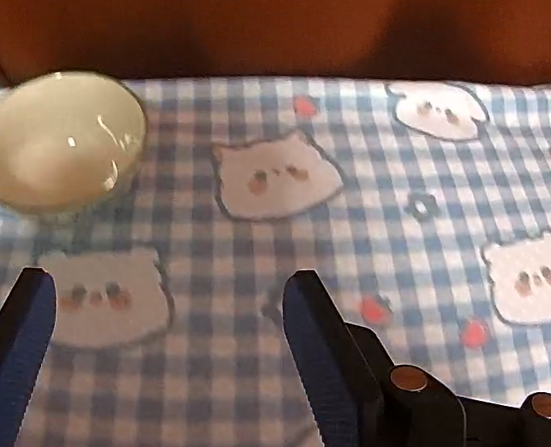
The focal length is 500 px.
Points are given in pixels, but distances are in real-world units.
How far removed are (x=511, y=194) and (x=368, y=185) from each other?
0.136 metres

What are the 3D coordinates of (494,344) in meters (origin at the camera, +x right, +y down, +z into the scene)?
(0.163, 0.091, 0.332)

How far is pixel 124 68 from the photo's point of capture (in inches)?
16.52

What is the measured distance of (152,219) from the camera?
356 millimetres

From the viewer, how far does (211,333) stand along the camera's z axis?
316 mm

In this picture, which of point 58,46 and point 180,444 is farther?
point 58,46

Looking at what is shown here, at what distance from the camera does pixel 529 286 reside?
0.360 metres

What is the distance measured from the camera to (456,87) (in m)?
0.456

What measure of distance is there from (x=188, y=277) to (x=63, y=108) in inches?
6.11

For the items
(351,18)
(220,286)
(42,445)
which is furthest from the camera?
(351,18)

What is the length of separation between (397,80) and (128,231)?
0.967ft

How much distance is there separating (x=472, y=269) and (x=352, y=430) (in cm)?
31.7

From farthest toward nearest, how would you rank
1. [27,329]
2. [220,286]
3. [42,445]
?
[220,286]
[42,445]
[27,329]

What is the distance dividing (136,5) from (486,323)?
365mm

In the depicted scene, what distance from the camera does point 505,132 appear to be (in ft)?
1.471

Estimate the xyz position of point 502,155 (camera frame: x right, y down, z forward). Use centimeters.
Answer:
(21.6, -5.6, 43.1)

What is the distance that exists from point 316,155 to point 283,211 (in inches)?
2.49

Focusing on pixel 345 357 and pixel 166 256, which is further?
pixel 166 256

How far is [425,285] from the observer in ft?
1.156

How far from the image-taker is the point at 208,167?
0.386 metres

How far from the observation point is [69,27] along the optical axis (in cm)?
36.6

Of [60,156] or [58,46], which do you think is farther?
[58,46]

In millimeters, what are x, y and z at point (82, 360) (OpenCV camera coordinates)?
(-119, 91, 293)
